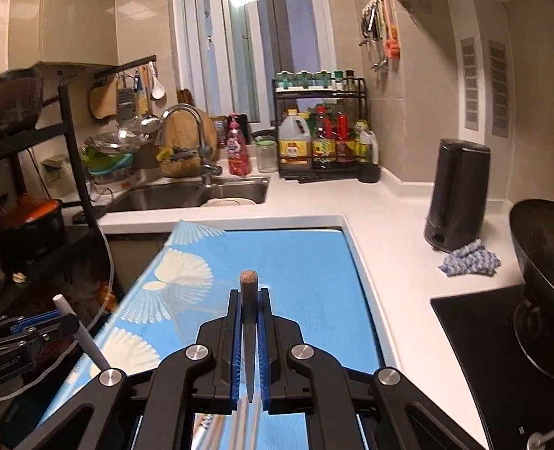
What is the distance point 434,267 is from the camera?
1.715 ft

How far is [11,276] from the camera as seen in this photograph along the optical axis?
0.51 metres

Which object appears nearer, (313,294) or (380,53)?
(313,294)

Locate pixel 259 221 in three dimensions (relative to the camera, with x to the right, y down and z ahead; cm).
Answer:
(-4.9, -1.0, 81.3)

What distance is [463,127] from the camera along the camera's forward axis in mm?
737

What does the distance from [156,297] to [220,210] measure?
39.3 centimetres

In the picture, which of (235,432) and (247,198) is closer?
(235,432)

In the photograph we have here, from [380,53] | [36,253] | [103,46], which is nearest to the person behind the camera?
[36,253]

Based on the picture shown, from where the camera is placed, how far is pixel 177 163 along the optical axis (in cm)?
125.3

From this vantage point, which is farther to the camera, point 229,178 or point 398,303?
point 229,178

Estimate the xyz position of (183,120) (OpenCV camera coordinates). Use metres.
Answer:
(-0.425, -0.492, 1.183)

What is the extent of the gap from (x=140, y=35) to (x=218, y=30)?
40.4 cm

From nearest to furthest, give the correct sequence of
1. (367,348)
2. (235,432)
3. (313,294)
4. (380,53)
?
1. (235,432)
2. (367,348)
3. (313,294)
4. (380,53)

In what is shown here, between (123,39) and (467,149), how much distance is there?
1544 millimetres

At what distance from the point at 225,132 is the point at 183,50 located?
52.2 cm

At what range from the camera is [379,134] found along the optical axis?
1030mm

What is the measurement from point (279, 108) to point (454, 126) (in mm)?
734

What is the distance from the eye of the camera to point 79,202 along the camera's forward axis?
0.78 metres

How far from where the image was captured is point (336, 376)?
6.9 centimetres

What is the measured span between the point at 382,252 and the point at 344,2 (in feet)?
3.89

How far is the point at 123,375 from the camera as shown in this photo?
6.1cm

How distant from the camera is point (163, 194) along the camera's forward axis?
3.980 ft

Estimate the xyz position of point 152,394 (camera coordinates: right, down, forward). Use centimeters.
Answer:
(-3.1, 4.3, 5.6)
